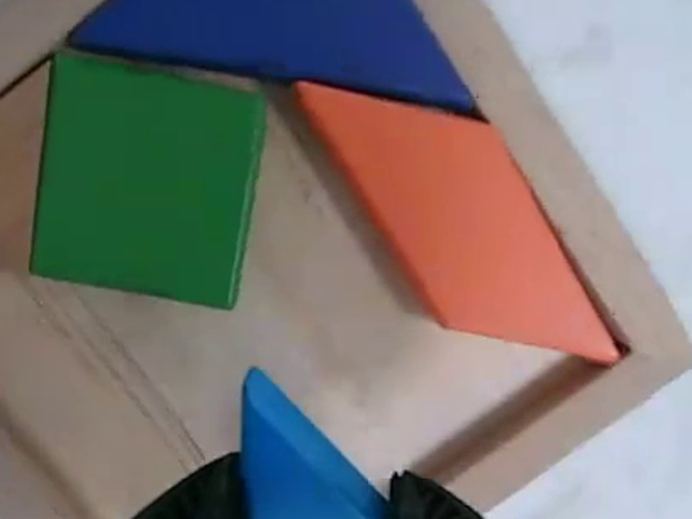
<question>If you cut out the green square and the dark blue triangle seen at <282, 21> and pasted them in a row reversing their left-to-right order, which would be leftmost, the green square or the dark blue triangle seen at <282, 21>?
(a) the dark blue triangle
(b) the green square</question>
<answer>a</answer>
<question>After img = np.flipud(img), which side of the orange parallelogram is the dark blue triangle seen at <282, 21> on, left or right?
(a) left
(b) right</question>
<answer>a</answer>
<question>If a scanner bar swept this photo starting at its right side, which would it pass over sooner, the green square or the orange parallelogram?
(a) the green square
(b) the orange parallelogram</question>
<answer>b</answer>
